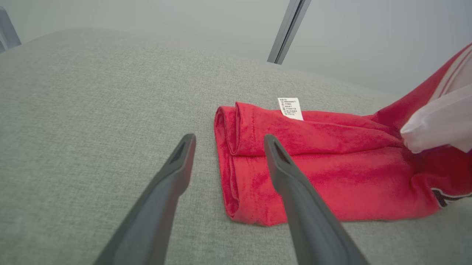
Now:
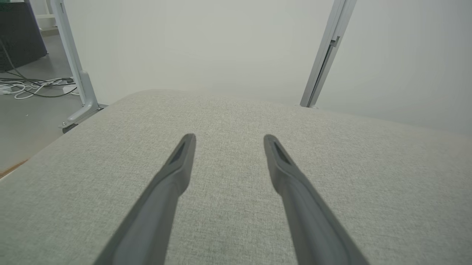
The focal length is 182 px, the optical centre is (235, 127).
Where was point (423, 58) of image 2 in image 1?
[390, 23]
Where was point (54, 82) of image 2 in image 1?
out of view
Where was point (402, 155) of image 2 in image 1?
[361, 114]
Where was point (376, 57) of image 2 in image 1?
[347, 17]
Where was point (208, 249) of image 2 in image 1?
hidden
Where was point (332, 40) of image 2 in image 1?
out of view
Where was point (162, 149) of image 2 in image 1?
[81, 97]
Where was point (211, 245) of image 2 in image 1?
hidden
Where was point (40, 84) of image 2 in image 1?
out of view
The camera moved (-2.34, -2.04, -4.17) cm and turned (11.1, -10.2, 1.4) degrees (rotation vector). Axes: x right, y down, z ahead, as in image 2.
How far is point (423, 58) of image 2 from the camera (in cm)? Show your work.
Match in image 1: (390, 23)
Lens distortion: too large to triangulate
Depth by eye ≈ 58.1 cm
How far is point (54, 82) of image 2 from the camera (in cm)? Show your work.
Match in image 1: out of view, so can't triangulate
Depth by eye ≈ 110.4 cm
